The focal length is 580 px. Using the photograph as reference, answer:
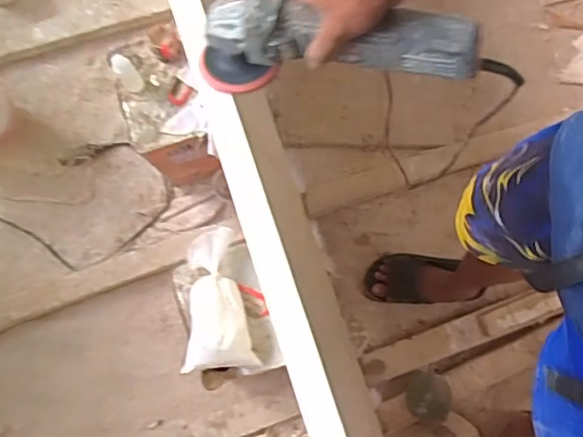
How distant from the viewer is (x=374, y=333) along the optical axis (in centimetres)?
130.6

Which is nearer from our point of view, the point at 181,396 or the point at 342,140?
the point at 181,396

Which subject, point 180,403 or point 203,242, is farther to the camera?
point 180,403

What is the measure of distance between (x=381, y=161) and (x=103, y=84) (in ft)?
2.332

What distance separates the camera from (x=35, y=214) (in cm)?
140.4

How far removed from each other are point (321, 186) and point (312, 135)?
0.467 ft

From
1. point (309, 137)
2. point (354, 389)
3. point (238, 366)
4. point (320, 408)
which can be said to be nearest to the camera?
point (320, 408)

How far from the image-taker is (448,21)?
1.717 feet

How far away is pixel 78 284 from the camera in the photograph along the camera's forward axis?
1322mm

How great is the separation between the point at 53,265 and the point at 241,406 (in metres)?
0.536

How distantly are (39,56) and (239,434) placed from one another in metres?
1.033

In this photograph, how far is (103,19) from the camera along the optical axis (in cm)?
145.6

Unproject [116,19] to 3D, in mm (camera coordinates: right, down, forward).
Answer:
(-435, -497, 1448)

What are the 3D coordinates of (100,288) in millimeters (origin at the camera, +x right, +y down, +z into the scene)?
(-422, 153, 1309)

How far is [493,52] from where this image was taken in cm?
148.2

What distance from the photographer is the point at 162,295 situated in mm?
1330

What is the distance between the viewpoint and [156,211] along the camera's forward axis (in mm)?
1383

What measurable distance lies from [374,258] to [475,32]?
2.854 feet

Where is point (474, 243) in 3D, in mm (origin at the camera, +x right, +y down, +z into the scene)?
(252, 35, 793)

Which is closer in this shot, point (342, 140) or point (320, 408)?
point (320, 408)

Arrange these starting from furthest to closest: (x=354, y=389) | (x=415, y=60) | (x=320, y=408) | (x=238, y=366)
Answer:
(x=354, y=389) → (x=238, y=366) → (x=320, y=408) → (x=415, y=60)

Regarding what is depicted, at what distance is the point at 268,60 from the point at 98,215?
933 mm

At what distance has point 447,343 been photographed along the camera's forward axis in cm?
128.3
